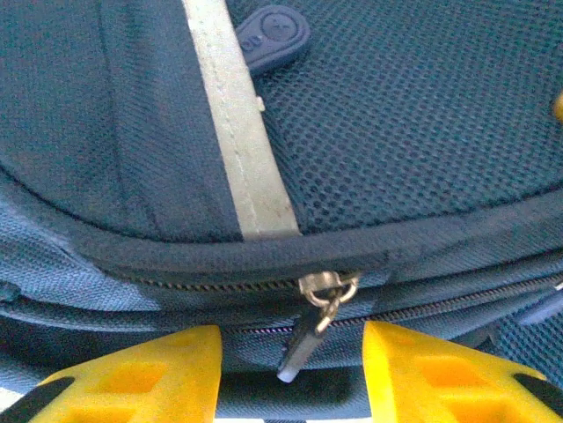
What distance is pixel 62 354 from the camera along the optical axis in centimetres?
9.4

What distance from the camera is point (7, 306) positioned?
79mm

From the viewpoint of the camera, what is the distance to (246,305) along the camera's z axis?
84mm

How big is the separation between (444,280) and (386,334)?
0.82 inches

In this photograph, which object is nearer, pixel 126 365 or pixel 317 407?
pixel 126 365

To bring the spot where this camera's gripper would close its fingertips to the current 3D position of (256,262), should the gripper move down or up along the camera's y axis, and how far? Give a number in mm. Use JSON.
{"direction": "up", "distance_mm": 24}

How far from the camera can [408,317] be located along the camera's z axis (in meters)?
0.090

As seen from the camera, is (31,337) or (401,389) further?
(31,337)

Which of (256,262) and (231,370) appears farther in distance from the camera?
(231,370)

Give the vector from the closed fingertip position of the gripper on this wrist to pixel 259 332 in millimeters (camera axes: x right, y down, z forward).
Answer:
(-8, -4, -5)

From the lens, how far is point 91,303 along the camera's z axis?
0.264 ft

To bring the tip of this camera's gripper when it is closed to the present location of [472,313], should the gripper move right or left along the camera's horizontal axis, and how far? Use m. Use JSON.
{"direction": "right", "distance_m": 0.052}

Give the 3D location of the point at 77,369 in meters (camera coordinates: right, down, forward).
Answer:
(-0.040, 0.031, 0.066)

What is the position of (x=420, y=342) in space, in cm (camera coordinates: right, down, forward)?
(3.0, 2.9, 7.6)

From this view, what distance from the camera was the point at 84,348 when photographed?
93 mm

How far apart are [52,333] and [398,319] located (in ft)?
0.297

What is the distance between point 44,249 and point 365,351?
0.078m

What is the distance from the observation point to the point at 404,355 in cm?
7.0

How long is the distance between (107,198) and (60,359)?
2.03 inches

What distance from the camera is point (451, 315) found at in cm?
9.6

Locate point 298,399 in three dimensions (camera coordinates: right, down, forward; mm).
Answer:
(4, 56, 102)

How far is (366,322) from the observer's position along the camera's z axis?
8.7 centimetres

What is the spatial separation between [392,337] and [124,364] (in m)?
0.058

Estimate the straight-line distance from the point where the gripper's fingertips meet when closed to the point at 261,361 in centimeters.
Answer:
1.0

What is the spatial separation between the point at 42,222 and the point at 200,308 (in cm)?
3.9
